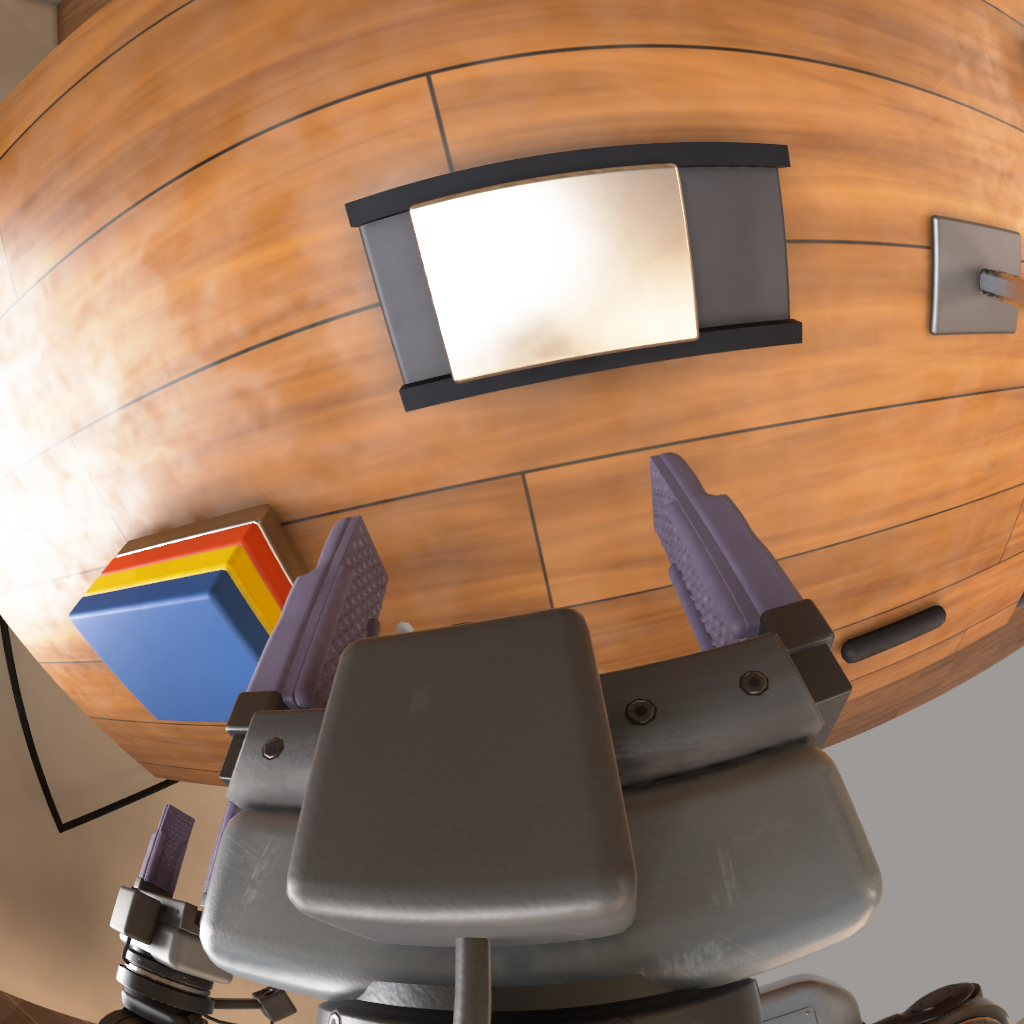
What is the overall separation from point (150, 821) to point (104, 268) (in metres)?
1.47

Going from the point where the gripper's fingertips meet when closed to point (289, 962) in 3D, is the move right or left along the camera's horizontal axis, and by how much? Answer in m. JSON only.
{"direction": "left", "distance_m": 0.028}

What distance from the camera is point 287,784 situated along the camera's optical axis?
2.46 inches

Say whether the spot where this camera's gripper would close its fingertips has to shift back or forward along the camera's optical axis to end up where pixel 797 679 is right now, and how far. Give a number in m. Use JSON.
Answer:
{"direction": "back", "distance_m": 0.098}

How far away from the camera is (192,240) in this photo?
20.4cm

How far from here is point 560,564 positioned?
1.104 ft

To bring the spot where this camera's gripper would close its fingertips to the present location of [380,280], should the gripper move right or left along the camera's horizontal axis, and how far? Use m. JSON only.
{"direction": "left", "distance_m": 0.064}

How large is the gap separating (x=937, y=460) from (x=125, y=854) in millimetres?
1764

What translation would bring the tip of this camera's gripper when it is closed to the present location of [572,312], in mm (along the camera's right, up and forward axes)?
(28, 91, 42)

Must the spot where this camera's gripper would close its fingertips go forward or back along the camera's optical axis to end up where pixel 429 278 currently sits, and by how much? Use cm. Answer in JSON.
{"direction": "forward", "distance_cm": 3.1}

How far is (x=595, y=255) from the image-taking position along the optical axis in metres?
0.19

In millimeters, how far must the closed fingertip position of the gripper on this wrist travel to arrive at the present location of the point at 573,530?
169

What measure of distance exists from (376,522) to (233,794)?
0.847 feet

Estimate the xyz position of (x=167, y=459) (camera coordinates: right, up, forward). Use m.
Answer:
(-0.243, 0.037, 0.278)

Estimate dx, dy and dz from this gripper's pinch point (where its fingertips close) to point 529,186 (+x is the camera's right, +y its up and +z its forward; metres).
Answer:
(0.008, 0.139, 0.011)

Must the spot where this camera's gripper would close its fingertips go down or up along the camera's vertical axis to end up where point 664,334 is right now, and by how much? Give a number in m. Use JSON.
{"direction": "up", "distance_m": 0.085}

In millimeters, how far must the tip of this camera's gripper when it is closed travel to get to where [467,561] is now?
179

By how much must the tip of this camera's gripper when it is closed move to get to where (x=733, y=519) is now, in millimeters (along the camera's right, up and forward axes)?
(55, 1, -48)

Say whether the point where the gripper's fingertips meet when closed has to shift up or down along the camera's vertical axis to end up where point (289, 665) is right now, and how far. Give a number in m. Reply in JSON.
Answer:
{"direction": "down", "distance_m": 0.033}

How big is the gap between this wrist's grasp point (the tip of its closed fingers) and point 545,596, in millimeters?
205
